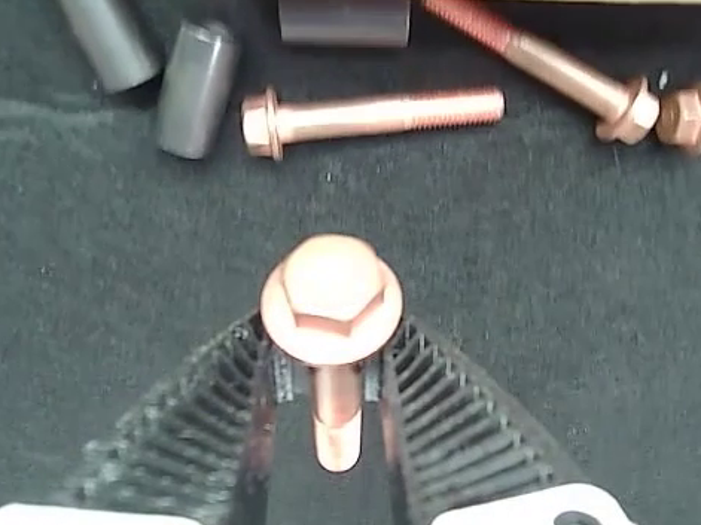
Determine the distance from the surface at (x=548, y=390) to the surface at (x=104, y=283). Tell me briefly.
Best guess: 15.4 cm.
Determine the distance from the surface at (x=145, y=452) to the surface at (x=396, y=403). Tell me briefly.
Best guess: 3.5 cm.
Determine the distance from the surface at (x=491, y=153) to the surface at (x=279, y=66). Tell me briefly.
Best guess: 6.6 cm.
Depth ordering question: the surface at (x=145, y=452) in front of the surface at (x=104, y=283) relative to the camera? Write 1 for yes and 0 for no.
1
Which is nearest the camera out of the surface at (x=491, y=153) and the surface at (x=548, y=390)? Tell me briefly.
I'd say the surface at (x=491, y=153).
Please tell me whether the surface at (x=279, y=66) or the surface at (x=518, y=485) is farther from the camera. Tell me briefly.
The more distant is the surface at (x=279, y=66).
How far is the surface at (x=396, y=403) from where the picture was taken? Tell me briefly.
Its depth is about 10.1 cm.
